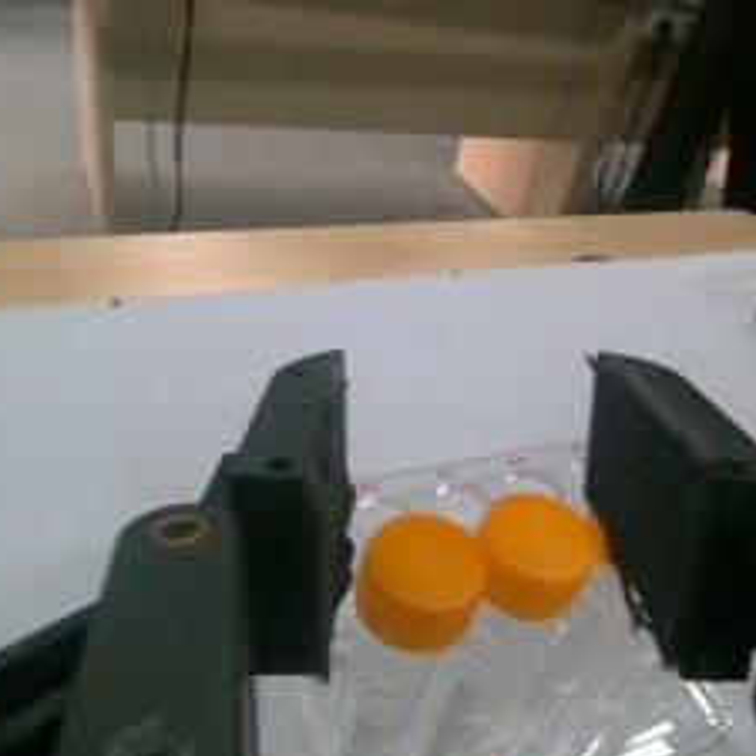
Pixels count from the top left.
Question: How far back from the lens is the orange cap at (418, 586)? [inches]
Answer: approximately 4.5in

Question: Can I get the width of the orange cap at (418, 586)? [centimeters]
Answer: approximately 1.9cm

